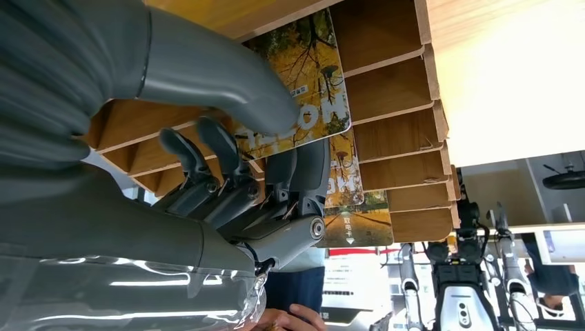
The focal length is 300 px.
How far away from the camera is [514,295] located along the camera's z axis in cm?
165.8

